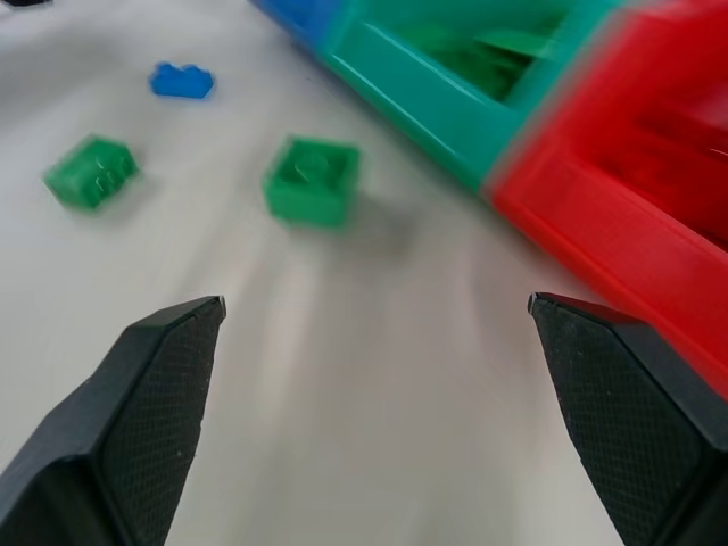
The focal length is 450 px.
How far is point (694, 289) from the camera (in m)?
0.124
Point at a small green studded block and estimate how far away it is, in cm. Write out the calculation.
Pixel: (312, 176)
Opposite edges: (267, 174), (354, 189)
Size in the image = √((354 − 267)² + (189 − 174)²) = 88 px
Physical size ≈ 3.5 cm
Depth = focal length × physical size / size in the image = 450 × 3.5 / 88 = 17.9 cm
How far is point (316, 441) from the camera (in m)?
0.131
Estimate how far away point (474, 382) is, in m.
0.140
